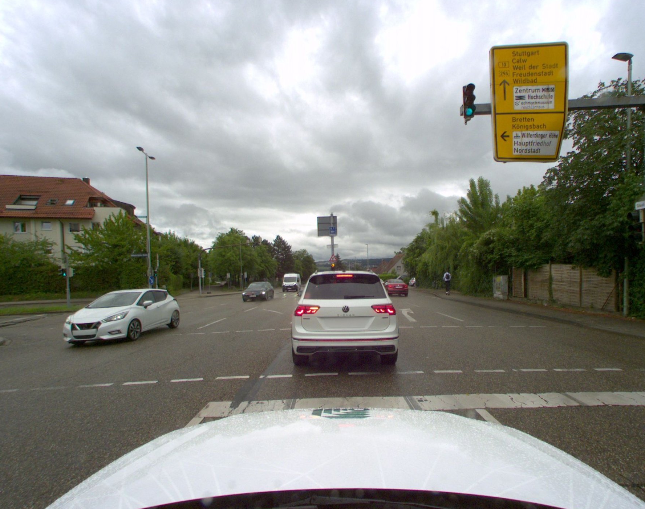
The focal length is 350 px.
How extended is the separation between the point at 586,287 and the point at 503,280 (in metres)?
5.80

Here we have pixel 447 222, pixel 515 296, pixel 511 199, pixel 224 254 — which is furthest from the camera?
pixel 224 254

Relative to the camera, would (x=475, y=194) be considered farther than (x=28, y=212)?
No

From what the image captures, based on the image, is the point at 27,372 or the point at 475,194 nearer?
the point at 27,372

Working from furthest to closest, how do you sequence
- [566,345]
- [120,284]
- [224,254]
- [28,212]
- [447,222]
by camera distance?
[224,254] > [28,212] > [120,284] > [447,222] > [566,345]

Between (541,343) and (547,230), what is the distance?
10734mm

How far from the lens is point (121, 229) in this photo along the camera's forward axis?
36.6 metres

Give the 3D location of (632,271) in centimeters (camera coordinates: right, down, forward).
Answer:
(1051, 58, 1148)

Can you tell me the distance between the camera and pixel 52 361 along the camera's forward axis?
767 cm

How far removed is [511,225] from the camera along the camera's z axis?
22289 millimetres

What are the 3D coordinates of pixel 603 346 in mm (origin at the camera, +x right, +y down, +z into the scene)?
(6086, 1975, 7280)

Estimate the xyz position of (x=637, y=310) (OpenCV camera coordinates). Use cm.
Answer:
(1056, 183, 1126)

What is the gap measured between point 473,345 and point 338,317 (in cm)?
380

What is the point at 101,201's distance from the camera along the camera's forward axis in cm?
4575

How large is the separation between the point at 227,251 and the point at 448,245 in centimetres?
3950

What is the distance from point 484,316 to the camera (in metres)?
13.0

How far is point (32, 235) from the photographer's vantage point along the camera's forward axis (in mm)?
39887

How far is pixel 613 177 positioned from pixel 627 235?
348cm

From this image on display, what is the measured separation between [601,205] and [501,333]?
22.4 feet

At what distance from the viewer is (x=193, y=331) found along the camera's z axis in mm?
11076

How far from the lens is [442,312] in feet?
47.7

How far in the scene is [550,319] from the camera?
12253 millimetres

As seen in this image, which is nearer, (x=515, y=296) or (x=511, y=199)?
(x=515, y=296)
